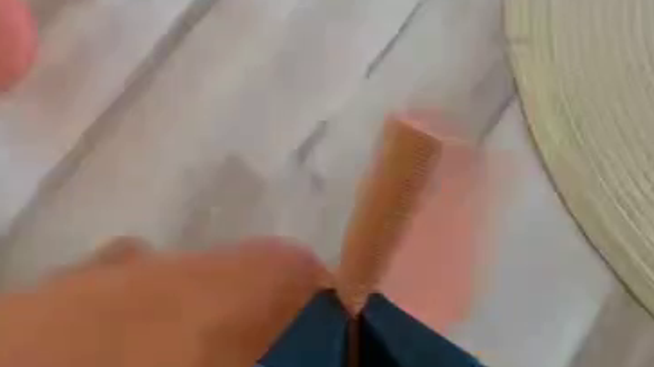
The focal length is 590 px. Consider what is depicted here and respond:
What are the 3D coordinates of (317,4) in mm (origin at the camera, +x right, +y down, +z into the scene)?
(-5, -83, 275)

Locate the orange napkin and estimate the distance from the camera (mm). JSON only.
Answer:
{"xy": [81, 339], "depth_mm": 177}

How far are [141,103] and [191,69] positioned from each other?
2.8cm

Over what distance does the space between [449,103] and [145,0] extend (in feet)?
0.508

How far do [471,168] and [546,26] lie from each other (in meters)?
0.074

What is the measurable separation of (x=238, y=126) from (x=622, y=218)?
0.158 meters

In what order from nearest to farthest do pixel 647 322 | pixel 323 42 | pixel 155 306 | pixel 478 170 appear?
pixel 155 306, pixel 647 322, pixel 478 170, pixel 323 42

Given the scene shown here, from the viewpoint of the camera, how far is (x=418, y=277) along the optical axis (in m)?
0.221

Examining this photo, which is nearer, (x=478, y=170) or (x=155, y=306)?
(x=155, y=306)

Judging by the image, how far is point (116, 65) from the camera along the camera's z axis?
0.897 ft

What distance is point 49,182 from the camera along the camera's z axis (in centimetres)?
25.4

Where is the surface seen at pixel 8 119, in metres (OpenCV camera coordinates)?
(-0.150, -0.030, 0.268)

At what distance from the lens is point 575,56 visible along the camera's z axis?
251 mm

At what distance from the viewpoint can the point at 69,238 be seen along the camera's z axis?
0.244 meters

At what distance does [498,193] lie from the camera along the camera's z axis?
0.766 feet

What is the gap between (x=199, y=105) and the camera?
0.261 metres

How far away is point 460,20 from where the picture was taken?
0.867 feet

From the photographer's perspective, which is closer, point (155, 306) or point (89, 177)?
point (155, 306)
